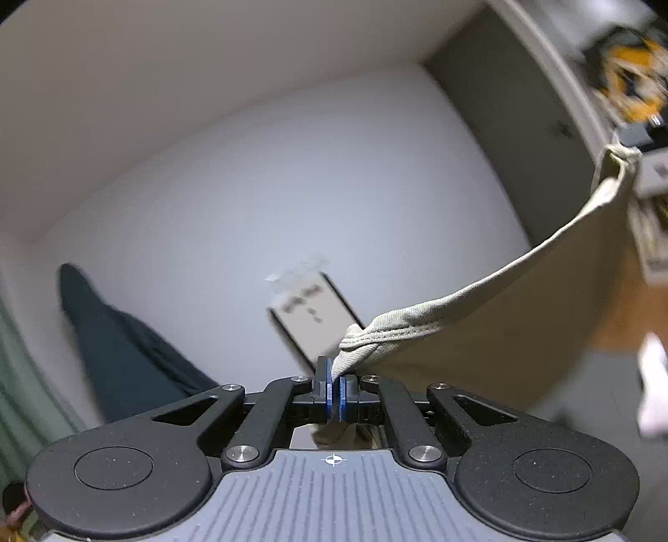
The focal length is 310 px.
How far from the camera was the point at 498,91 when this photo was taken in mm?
1693

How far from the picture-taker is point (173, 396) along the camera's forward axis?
1.164m

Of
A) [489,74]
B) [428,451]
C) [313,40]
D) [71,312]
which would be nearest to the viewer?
[428,451]

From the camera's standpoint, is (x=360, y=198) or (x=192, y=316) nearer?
(x=192, y=316)

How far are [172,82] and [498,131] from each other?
86.65 inches

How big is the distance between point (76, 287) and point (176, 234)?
1.989ft

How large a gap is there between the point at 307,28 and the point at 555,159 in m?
1.832

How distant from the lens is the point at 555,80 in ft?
4.144

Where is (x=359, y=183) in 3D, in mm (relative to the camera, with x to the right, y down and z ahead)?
(156, -654, 1860)

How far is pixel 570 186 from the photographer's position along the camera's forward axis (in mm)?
1683

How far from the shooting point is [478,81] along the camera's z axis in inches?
69.33

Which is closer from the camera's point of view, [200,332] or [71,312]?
[71,312]

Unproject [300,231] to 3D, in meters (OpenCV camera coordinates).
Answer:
(-0.190, -0.317, 1.708)

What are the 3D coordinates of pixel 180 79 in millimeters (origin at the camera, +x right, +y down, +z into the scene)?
(-682, -932, 1025)

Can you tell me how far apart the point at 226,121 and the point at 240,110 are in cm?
11.0

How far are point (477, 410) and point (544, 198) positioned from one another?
2.554 meters

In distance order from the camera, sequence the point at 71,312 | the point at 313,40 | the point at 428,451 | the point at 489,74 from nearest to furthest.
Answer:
the point at 428,451 < the point at 71,312 < the point at 313,40 < the point at 489,74

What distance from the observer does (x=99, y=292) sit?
1266 millimetres

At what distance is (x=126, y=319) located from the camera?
116.4 centimetres

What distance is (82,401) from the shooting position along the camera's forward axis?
1.014 metres

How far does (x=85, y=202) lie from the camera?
4.084ft

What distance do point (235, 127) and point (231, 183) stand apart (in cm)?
37.2

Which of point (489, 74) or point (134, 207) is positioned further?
point (489, 74)
